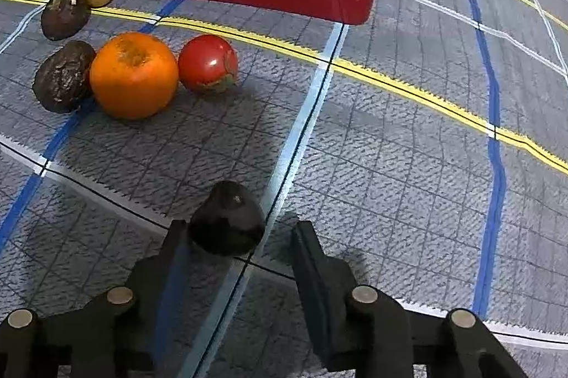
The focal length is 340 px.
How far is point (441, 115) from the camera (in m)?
0.159
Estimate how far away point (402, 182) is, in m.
0.140
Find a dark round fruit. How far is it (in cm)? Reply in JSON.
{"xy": [62, 76], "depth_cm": 13.8}
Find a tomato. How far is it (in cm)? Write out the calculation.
Position in the image: (207, 61)
Opposite edges: (178, 64), (237, 62)
Span in pixels = sqrt((237 - 178)^2 + (64 - 62)^2) = 59 px
Actual span ≈ 2.7 cm
Distance from the camera = focal length * actual span / span in pixels = 340 * 2.7 / 59 = 15.6 cm
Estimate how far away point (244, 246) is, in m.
0.117
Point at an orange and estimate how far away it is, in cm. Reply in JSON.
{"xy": [133, 73], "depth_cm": 13.5}
